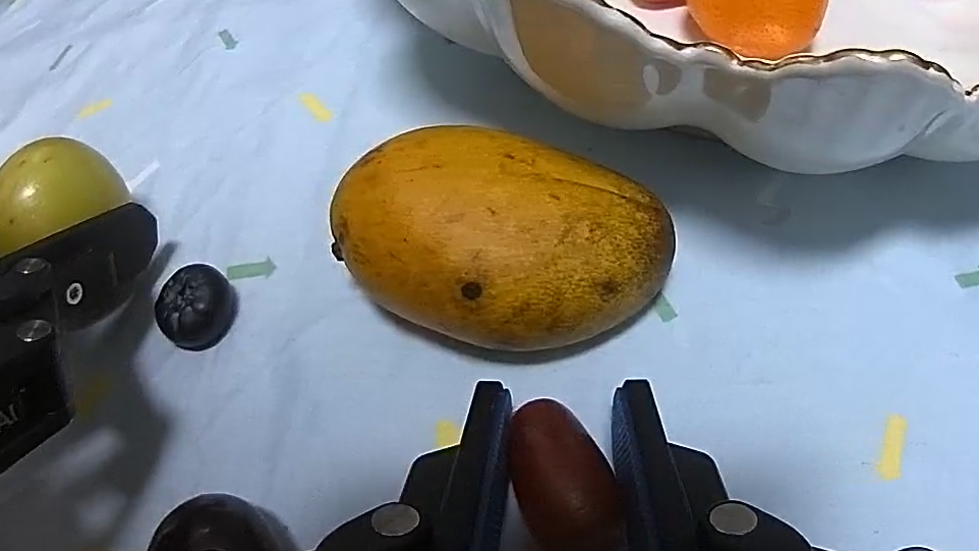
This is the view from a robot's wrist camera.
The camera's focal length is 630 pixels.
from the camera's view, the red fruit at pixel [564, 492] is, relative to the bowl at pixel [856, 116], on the left.
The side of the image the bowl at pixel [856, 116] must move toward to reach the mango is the left.
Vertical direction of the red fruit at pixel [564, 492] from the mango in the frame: down
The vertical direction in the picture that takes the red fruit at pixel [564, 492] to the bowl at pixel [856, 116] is up.
